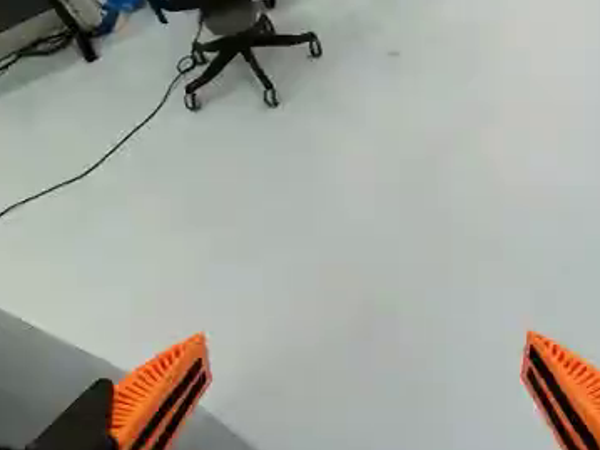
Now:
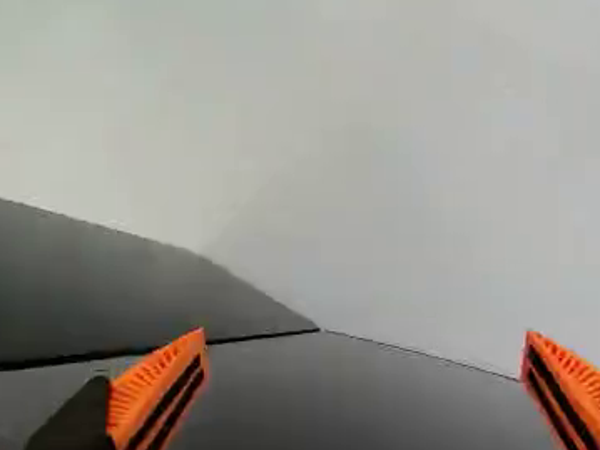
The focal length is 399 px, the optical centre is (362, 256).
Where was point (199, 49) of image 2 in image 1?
[239, 232]
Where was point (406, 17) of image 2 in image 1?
[410, 219]
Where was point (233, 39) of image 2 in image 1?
[268, 226]
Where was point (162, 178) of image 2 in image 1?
[185, 336]
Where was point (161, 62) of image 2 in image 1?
[204, 240]
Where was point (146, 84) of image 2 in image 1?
[188, 256]
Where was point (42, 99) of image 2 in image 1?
[94, 261]
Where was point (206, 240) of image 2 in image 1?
[214, 398]
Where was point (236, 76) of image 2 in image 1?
[266, 254]
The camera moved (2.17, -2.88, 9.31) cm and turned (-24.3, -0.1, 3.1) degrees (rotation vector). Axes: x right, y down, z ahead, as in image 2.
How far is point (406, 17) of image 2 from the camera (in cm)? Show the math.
Same point in image 1: (410, 219)
Lens distortion: small
Corrected for the turn = (410, 219) rotated by (24.3, 0.1, -3.1) degrees = (410, 26)
Disparity in y = 26 − 17 = 9 px, too small to triangulate
Depth by eye ≈ 100.4 cm
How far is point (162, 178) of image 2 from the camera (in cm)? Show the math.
Same point in image 1: (185, 336)
Lens distortion: small
Corrected for the turn = (185, 336) rotated by (24.3, 0.1, -3.1) degrees = (186, 174)
Disparity in x = 186 − 162 = 24 px
Pixels from centre = 186 − 362 = -176 px
Depth = (focal length × move right − pixels from centre × move ahead) ÷ disparity = (399 × 2.17 − (-176) × 9.31) ÷ 24 = (865.83 − (-1638.56)) ÷ 24 = 2504.39 ÷ 24 = 104.3 cm
